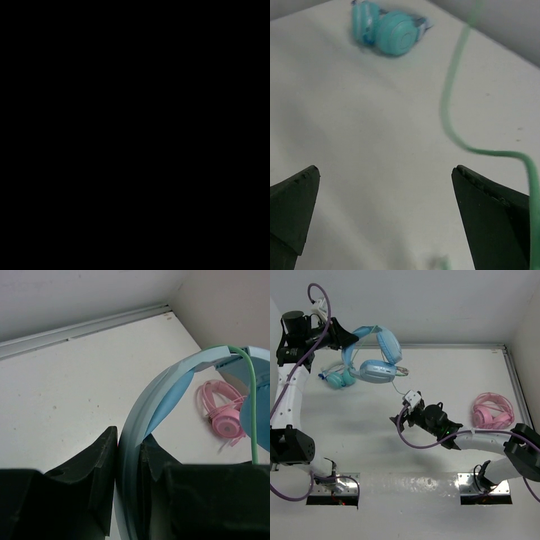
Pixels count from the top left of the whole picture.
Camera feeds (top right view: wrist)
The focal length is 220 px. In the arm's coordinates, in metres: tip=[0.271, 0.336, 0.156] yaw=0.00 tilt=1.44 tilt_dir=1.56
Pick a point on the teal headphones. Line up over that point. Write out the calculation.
Teal headphones: at (388, 25)
Spot straight below the gripper: (379, 226)
Error right in the picture ≈ 0.009 m
Error up in the picture ≈ 0.346 m
Picture right, in the arm's axes = (cos(yaw), sin(yaw)) = (cos(0.00), sin(0.00)) = (1.000, 0.000)
Picture up, in the arm's axes = (-sin(yaw), cos(yaw)) = (0.000, 1.000)
Move = error right × picture right + error up × picture up = 0.009 × (1.000, 0.000) + 0.346 × (0.000, 1.000) = (0.009, 0.346) m
Goal = tip + move = (0.271, 0.336) + (0.009, 0.346) = (0.280, 0.682) m
Length of the move = √(0.009² + 0.346²) = 0.346 m
Lined up before moving (within 0.02 m)? 0.346 ≥ 0.02, so no
